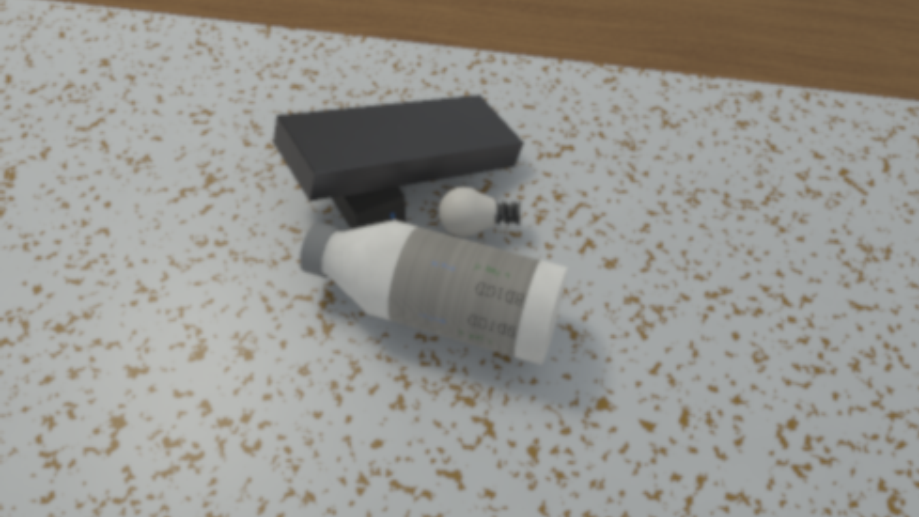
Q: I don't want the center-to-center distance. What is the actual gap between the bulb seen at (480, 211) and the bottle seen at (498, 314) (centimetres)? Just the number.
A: 2.4
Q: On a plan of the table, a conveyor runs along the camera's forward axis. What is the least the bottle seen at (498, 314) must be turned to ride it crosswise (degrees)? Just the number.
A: 19
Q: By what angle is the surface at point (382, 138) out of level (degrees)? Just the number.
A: 16
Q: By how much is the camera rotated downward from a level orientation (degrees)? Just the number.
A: 52
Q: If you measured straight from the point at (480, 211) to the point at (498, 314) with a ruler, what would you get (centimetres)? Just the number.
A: 9.3
